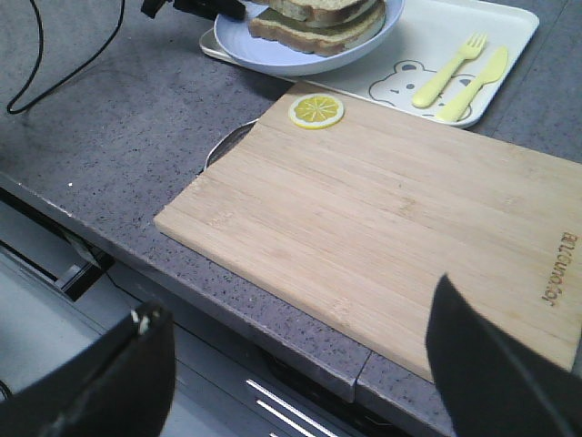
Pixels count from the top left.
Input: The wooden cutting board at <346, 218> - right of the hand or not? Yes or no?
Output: yes
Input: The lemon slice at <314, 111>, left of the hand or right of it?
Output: right
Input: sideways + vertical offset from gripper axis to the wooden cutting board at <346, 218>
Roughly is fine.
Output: right by 45 mm and down by 70 mm
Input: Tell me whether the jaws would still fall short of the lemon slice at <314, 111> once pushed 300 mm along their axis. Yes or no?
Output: yes
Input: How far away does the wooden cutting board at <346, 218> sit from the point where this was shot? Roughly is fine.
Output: approximately 379 mm
